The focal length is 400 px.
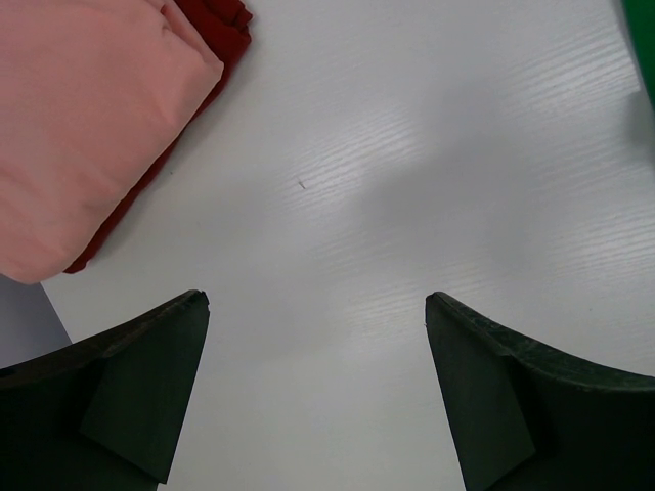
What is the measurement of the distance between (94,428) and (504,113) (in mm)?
262

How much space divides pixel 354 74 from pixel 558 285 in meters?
0.198

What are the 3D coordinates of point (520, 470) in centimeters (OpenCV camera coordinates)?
(3.6, 4.2, 7.6)

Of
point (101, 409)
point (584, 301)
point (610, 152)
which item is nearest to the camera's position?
point (101, 409)

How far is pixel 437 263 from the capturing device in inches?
11.23

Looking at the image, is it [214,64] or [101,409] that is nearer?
[101,409]

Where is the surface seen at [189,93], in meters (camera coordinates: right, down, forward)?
(-0.087, -0.097, 0.246)

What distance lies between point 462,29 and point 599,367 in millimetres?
232

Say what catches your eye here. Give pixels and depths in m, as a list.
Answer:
- dark red tee (227, 23): 0.257 m

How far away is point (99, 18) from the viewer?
0.233 meters

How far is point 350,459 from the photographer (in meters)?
0.348

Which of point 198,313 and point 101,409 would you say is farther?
point 198,313

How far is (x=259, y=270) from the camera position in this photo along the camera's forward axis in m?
0.320

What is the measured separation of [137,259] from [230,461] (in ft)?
0.693

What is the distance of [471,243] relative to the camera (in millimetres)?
276

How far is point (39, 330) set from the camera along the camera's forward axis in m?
0.390

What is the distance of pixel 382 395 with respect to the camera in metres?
0.324

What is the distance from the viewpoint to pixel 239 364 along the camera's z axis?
0.349 metres
